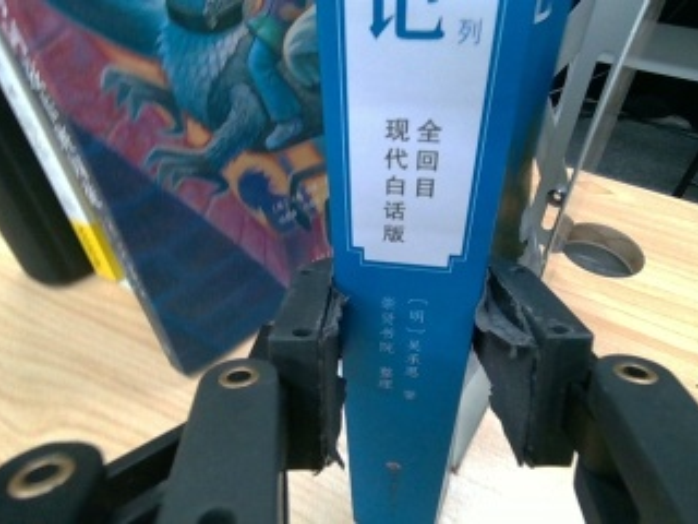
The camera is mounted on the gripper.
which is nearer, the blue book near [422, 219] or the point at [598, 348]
The blue book near [422, 219]
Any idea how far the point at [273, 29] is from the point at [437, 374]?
163 millimeters
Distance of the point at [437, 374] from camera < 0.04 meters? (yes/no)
No
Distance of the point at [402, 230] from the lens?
77 millimeters
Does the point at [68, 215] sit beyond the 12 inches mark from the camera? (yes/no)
No
